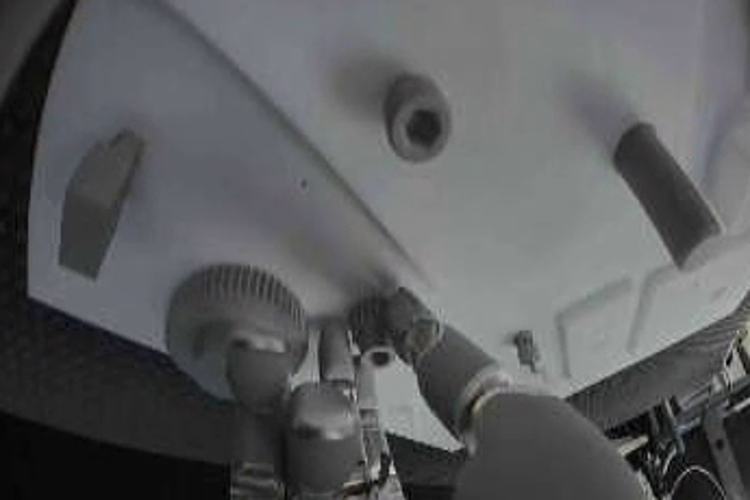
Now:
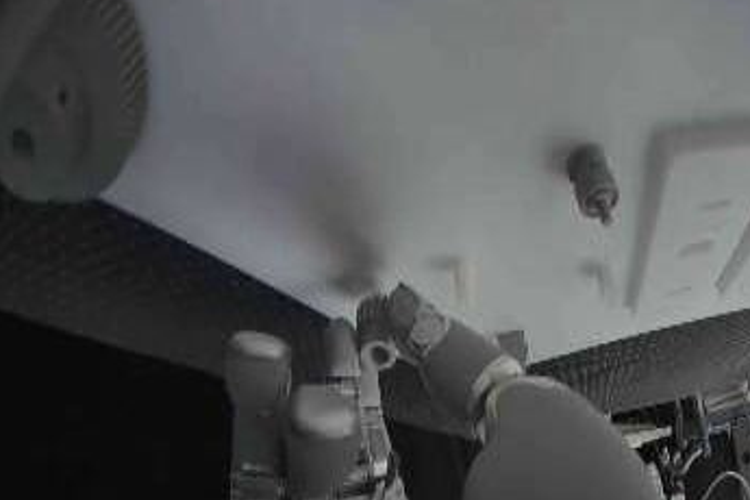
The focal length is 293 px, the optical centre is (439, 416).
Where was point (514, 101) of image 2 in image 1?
[483, 326]
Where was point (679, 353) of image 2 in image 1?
[623, 388]
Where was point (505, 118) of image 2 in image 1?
[479, 333]
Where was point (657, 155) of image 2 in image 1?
[561, 320]
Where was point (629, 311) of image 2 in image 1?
[569, 381]
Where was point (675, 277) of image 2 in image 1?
[594, 358]
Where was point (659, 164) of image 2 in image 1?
[563, 324]
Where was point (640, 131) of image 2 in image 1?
[549, 314]
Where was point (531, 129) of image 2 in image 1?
[492, 333]
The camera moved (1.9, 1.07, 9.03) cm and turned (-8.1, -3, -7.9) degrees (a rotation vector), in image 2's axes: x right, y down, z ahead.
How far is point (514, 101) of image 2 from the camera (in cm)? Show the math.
In image 1: (483, 326)
Lens distortion: too large to triangulate
Depth ≈ 6.0 cm
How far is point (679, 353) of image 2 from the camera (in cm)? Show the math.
In image 1: (623, 388)
Lens distortion: too large to triangulate
Depth ≈ 25.8 cm
